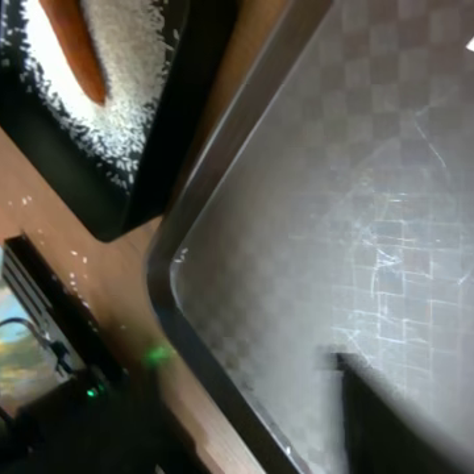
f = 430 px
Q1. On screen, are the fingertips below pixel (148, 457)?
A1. no

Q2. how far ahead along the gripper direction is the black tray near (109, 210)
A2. roughly 0.230 metres

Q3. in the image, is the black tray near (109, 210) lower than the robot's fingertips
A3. no

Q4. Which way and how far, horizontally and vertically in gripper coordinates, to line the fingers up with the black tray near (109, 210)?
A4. left 0.102 metres, then down 0.046 metres

